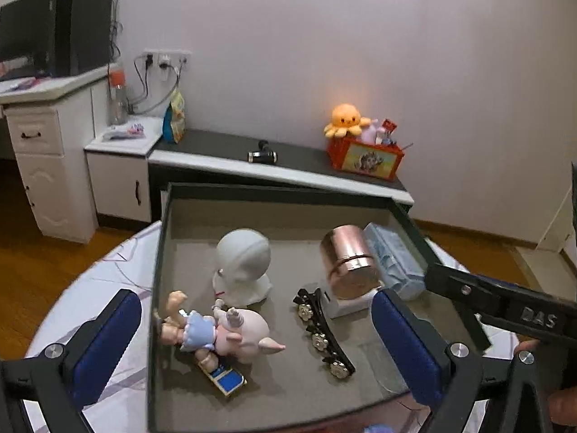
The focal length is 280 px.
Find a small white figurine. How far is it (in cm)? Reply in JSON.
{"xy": [241, 283], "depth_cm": 21.0}
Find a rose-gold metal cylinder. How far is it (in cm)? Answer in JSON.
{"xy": [349, 263], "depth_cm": 21.8}
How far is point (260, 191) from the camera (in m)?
0.301
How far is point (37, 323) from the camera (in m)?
0.764
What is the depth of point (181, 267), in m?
0.262
